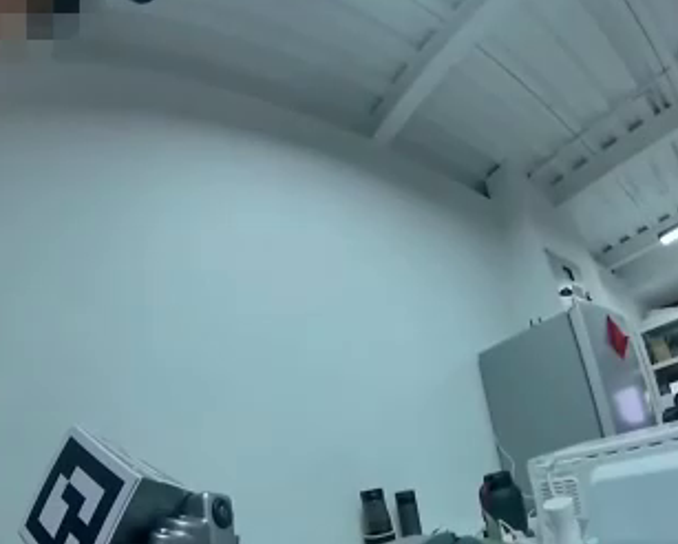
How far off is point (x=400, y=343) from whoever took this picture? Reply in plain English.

Point (x=400, y=343) is at a depth of 124.7 centimeters.

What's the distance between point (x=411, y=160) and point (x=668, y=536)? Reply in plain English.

A straight line from point (x=411, y=160) to point (x=668, y=536) would be 206.6 centimeters long.

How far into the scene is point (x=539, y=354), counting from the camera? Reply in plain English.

Judging by eye, point (x=539, y=354) is 104.7 centimeters from the camera.

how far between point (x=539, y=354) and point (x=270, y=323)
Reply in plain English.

A string stretched from point (x=539, y=354) to point (x=270, y=323) would measure 96.0 centimeters.

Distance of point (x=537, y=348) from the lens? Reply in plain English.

The z-distance from the camera to point (x=537, y=348) is 106.2 centimeters.

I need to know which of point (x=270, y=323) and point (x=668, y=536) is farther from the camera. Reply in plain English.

Measured from the camera, the farther of point (x=270, y=323) and point (x=668, y=536) is point (x=270, y=323).

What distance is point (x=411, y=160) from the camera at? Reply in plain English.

The distance from the camera to point (x=411, y=160) is 200.2 centimeters.

